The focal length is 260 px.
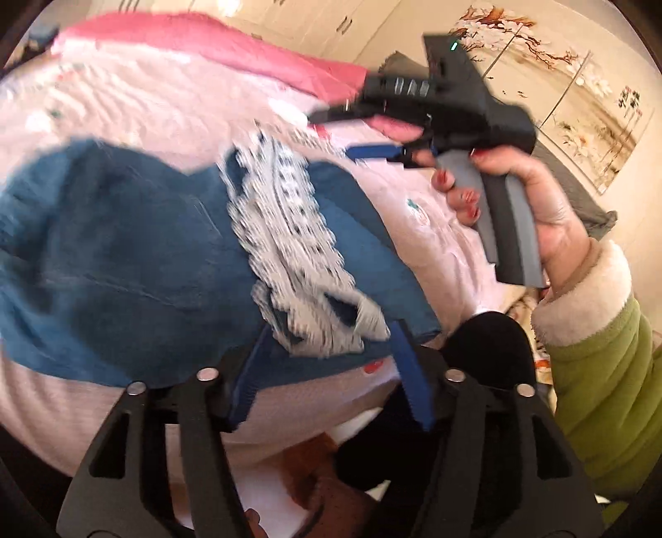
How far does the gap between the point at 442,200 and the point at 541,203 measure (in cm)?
46.9

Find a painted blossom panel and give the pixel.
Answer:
(559, 95)

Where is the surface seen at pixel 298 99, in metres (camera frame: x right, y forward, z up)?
(-0.082, 0.560, 0.430)

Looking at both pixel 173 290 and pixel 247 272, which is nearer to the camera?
pixel 173 290

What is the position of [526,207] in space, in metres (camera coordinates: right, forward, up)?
(0.122, 0.121, 0.036)

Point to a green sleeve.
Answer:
[604, 393]

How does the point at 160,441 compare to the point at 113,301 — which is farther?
the point at 113,301

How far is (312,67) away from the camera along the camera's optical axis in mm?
668

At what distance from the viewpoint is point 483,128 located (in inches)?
4.73

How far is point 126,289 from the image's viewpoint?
10.5 cm

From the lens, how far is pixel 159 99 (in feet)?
0.861

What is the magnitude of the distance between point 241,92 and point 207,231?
43.4cm

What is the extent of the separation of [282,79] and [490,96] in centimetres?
74.3

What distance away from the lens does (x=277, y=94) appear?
19.89 inches

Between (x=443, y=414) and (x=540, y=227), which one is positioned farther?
(x=540, y=227)

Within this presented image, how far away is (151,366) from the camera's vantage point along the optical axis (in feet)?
0.320

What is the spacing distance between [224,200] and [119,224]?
0.081 m

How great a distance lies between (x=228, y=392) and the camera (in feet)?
0.227

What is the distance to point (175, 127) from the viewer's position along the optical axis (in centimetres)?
24.1
